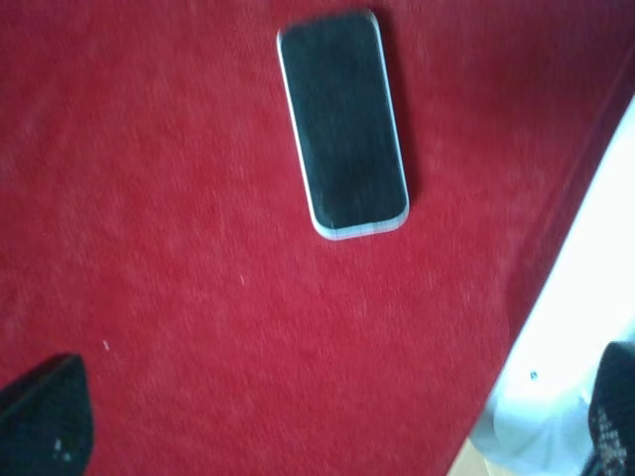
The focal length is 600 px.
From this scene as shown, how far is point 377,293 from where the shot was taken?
31.4 centimetres

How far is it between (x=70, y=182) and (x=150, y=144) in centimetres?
4.6

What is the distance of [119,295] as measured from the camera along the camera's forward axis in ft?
1.040

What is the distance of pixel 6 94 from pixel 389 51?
19.2 cm

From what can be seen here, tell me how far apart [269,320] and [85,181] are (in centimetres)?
11.8

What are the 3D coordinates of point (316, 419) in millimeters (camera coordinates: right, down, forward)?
(-4, 97, 326)

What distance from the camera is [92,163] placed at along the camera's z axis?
307 mm

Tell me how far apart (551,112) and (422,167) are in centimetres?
6.8

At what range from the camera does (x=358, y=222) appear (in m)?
0.301

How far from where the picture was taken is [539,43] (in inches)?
11.63

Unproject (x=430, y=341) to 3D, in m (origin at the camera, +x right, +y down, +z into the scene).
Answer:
(0.056, 0.053, 0.318)

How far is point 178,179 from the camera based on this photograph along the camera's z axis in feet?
1.008

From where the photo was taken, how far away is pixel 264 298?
1.037ft

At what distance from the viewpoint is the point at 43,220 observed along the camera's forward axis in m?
0.312

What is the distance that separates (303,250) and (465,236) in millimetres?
84

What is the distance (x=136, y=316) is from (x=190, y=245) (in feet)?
0.158

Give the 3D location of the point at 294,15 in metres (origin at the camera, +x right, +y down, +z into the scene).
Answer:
(-0.014, -0.109, 0.293)

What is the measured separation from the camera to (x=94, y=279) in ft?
1.037
